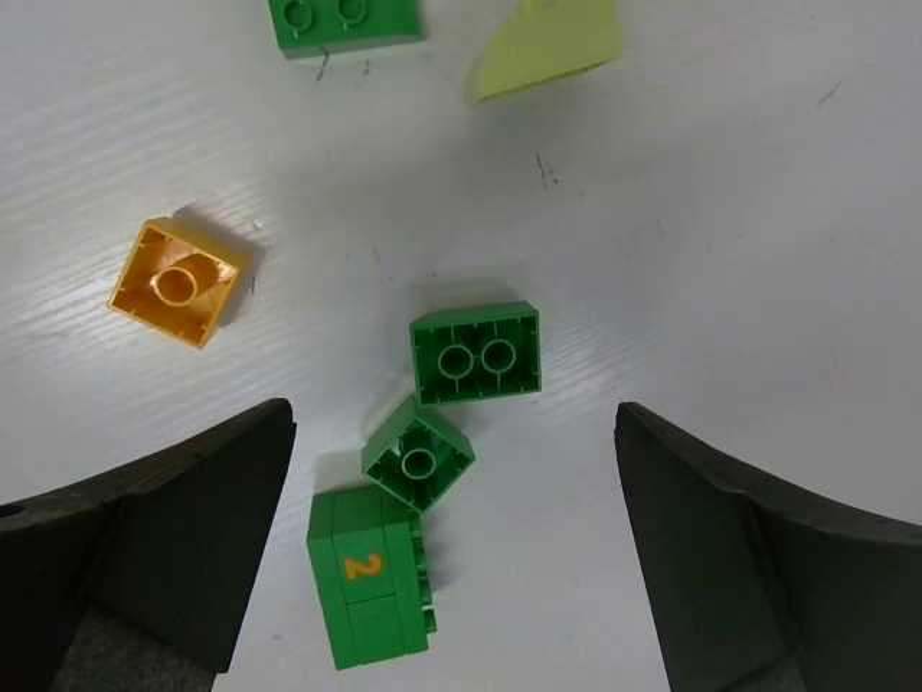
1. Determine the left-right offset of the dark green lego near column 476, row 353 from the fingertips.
0.6 centimeters to the right, approximately.
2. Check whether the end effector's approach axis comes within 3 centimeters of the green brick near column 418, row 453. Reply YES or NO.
NO.
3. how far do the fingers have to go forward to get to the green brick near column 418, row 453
Looks like 2.9 centimeters.
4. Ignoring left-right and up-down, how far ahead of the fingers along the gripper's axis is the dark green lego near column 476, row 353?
Approximately 5.0 centimeters.
